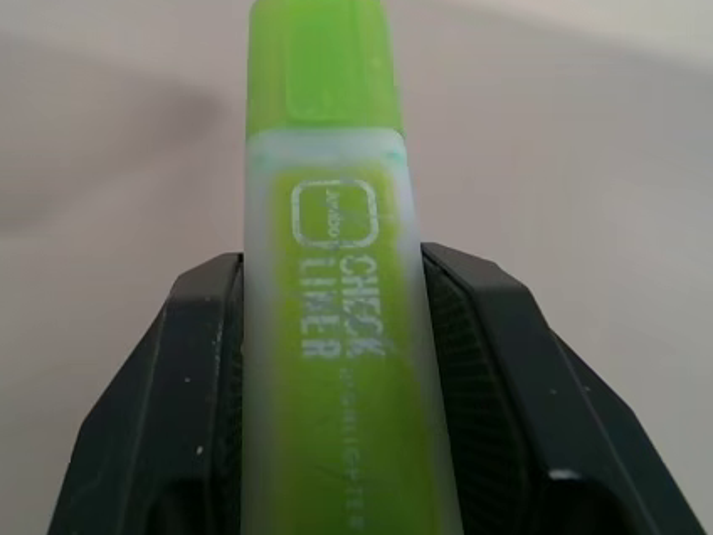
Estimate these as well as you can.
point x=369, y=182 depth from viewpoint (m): 0.093
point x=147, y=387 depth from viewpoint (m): 0.063
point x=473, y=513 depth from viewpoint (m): 0.071
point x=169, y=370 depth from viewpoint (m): 0.064
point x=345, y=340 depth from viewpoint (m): 0.081
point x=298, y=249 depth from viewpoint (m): 0.086
